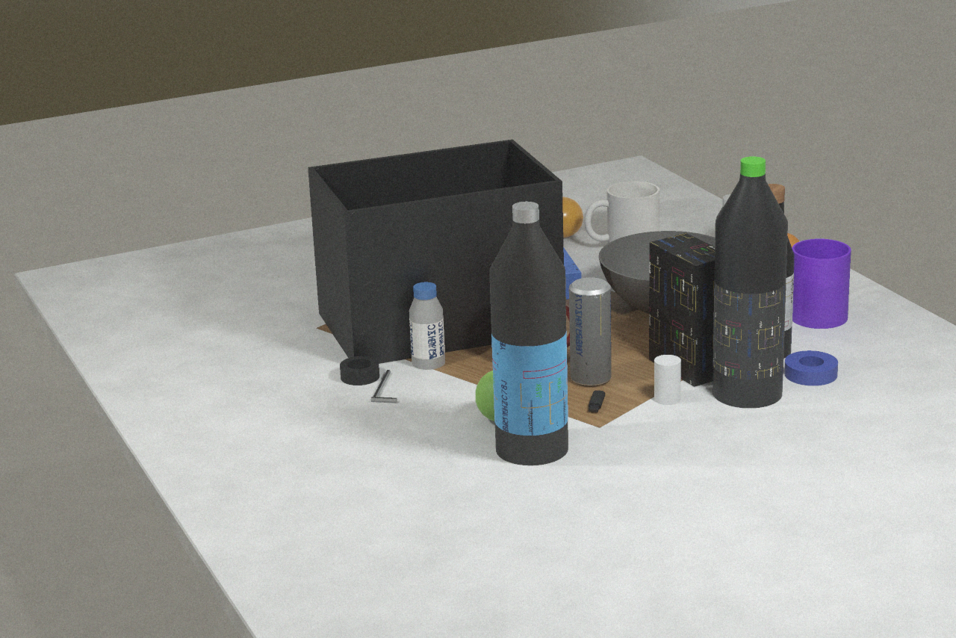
<question>Check whether the distance from the camera to the mug at (x=627, y=211) is below 4 meters. Write 1 for yes and 0 for no.</question>
<answer>1</answer>
<question>What's the z-distance of the bottle at (x=529, y=344) from the camera? Tell me briefly.</question>
<answer>Roughly 2.13 meters.</answer>
<question>how much deeper in the frame is the point at (x=621, y=339) than the point at (x=504, y=326)
Tell me briefly.</question>
<answer>by 0.39 meters</answer>
